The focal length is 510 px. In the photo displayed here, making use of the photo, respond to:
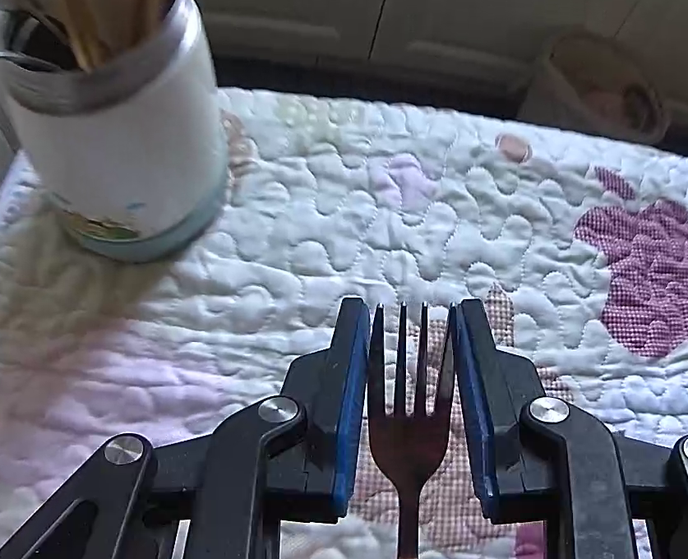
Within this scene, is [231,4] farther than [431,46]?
No

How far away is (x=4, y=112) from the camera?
45.9 centimetres

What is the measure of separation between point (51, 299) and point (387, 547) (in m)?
0.206

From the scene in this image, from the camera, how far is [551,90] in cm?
72.8

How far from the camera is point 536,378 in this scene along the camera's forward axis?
0.091 metres

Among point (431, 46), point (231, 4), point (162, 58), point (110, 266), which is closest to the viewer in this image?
point (162, 58)

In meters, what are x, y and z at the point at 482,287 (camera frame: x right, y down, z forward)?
(0.076, 0.005, 0.276)

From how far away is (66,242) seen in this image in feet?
0.824

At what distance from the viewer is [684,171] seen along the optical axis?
33.2cm

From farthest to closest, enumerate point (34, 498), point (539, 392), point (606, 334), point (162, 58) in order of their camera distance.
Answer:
point (606, 334)
point (34, 498)
point (162, 58)
point (539, 392)

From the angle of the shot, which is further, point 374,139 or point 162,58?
point 374,139

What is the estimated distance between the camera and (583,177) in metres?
0.308

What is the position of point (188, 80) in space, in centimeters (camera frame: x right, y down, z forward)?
(-6.4, -7.6, 18.5)

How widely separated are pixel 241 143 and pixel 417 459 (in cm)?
23.5

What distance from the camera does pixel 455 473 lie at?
23.3cm

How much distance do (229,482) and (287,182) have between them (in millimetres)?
231

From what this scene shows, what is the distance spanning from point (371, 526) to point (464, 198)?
0.628 feet

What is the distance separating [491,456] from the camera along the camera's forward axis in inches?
2.98

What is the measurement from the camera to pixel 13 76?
14.8 centimetres

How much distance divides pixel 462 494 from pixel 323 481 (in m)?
0.180

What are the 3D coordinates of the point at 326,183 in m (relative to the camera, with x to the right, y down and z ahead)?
(-0.010, -0.054, 0.286)

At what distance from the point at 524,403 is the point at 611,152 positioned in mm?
313
